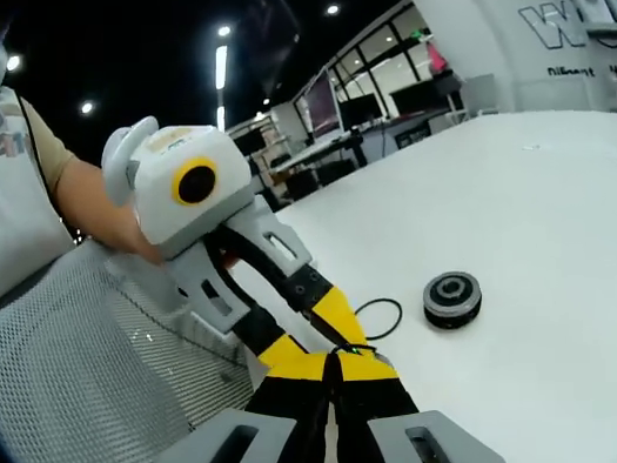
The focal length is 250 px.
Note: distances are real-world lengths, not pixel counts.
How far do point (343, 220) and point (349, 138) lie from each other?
43.6cm

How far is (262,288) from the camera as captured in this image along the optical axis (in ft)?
0.962

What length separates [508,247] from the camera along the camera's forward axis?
6.84 inches

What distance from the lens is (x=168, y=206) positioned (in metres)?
0.109

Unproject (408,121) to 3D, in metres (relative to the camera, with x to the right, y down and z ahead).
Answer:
(0.807, -0.910, 1.782)

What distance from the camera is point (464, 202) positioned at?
0.922ft

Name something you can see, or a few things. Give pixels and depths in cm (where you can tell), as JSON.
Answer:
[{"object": "wheel", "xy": [453, 297], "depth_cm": 13.9}, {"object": "thin loose black ring", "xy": [377, 316]}]

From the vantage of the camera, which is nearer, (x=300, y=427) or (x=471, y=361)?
(x=300, y=427)

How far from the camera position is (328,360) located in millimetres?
94

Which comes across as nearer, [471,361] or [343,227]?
[471,361]

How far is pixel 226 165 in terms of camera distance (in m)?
0.124

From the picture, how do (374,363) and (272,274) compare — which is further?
(272,274)

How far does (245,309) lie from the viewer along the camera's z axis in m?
0.128

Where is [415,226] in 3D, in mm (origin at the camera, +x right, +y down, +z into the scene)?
(130, -6, 283)

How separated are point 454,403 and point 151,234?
7.24 inches

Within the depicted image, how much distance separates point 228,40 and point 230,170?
303.4 centimetres

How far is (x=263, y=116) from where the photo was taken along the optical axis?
422.2cm

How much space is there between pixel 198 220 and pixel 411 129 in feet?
6.892
